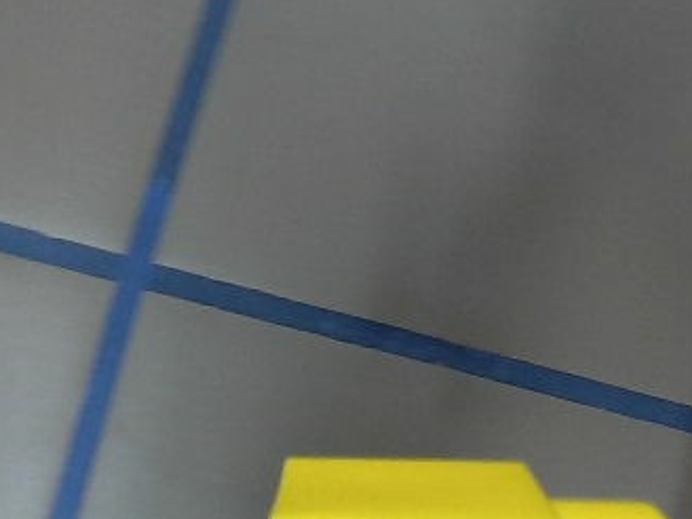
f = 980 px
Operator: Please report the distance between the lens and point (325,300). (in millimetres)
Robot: 367 millimetres
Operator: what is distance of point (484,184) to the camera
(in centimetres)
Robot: 37.0 centimetres
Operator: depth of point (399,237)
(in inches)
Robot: 14.5 inches
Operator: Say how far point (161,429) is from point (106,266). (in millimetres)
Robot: 63 millimetres
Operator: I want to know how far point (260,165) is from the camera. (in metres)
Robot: 0.365 metres
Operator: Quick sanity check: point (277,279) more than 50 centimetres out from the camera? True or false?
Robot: False
